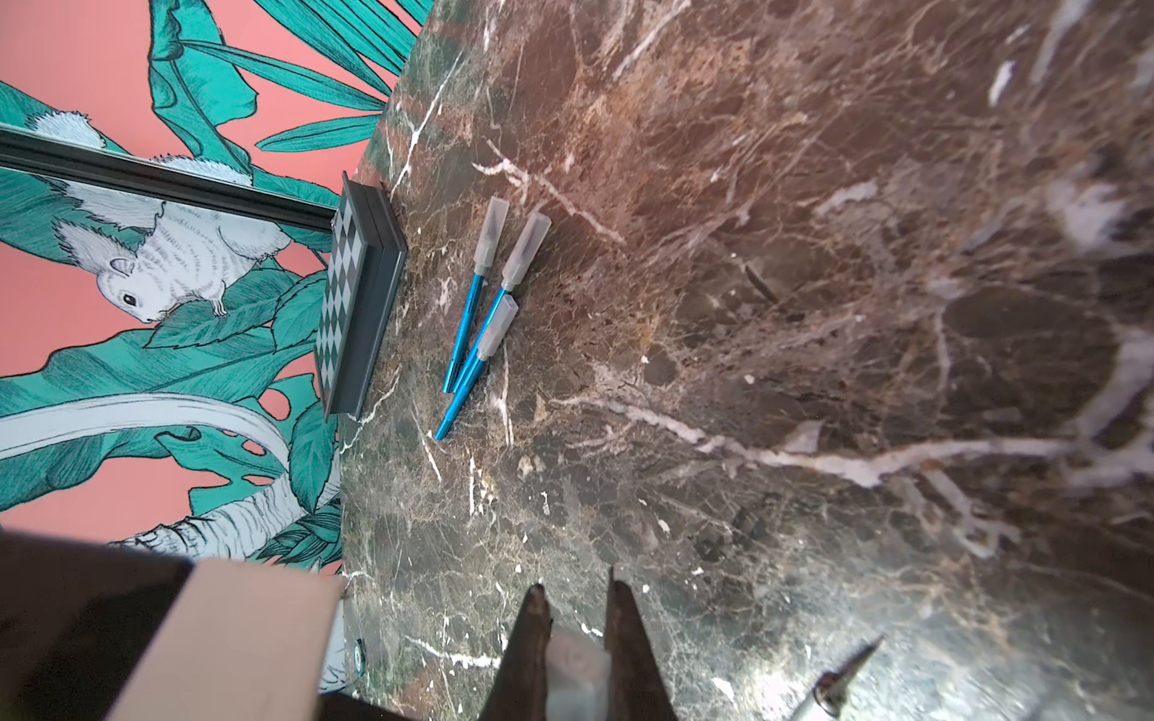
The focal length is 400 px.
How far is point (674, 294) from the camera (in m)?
0.164
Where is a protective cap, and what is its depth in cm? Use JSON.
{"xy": [538, 223], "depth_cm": 22.3}
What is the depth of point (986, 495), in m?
0.097
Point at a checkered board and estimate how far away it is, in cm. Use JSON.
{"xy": [370, 249], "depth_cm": 38.1}
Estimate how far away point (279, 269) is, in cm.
64.5
